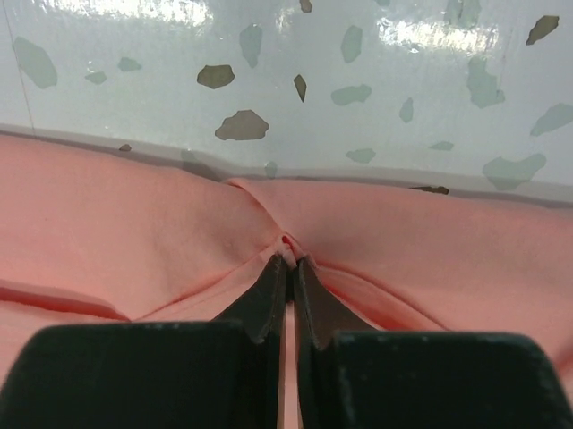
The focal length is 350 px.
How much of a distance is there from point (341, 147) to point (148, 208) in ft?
0.288

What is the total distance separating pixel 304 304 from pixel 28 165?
0.456ft

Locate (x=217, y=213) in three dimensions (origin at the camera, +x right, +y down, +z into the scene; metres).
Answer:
(-0.033, -0.003, 0.152)

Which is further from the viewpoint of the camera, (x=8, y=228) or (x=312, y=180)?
(x=8, y=228)

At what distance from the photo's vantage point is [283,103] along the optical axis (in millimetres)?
131

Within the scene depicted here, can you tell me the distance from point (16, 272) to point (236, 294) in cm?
11.8

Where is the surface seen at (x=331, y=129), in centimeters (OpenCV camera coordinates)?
(1.4, -3.5, 13.4)

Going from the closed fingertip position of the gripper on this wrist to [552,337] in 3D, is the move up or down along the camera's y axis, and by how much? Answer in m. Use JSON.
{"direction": "down", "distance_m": 0.036}

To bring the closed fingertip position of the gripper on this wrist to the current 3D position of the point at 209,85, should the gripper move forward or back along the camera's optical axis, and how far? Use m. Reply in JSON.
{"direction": "back", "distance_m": 0.019}

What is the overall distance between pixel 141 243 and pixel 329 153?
0.096 m

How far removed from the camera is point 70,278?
18.0 centimetres

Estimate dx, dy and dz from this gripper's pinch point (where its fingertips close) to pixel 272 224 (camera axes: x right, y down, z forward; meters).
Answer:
(-0.008, -0.016, 0.004)

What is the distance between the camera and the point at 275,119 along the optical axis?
0.134m

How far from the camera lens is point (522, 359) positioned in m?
0.031

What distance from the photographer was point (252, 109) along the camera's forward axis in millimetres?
133

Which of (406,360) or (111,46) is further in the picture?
(111,46)

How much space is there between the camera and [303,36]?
0.121 meters

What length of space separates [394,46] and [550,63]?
5.3cm

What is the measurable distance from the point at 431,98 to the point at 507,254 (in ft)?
0.243

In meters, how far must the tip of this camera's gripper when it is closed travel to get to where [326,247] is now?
0.018

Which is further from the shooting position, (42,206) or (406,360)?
(42,206)

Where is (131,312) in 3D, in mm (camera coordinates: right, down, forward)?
(-86, 49, 185)

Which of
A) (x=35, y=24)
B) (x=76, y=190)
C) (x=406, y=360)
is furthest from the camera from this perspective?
(x=76, y=190)

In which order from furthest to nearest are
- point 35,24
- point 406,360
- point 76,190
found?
point 76,190, point 35,24, point 406,360

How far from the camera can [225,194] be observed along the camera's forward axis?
0.147m

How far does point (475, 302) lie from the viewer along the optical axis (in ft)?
0.527

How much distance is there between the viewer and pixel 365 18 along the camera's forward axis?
0.116m
